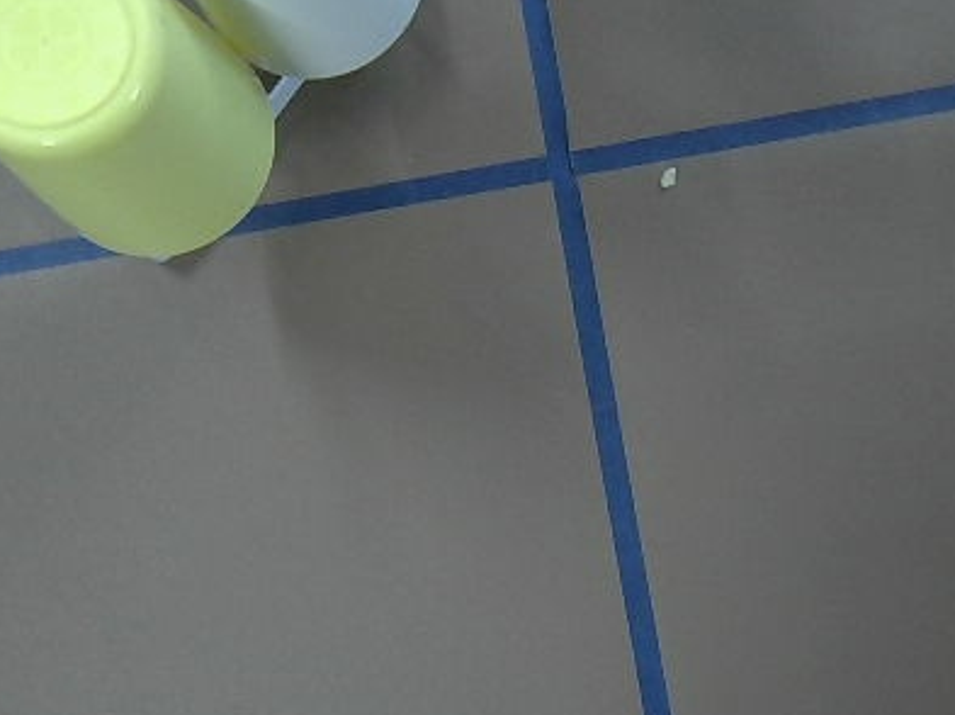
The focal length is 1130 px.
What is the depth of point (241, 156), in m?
0.33
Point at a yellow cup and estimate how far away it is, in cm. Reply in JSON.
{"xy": [76, 69], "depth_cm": 27.2}
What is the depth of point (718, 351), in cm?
42.3
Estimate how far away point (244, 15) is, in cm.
31.8
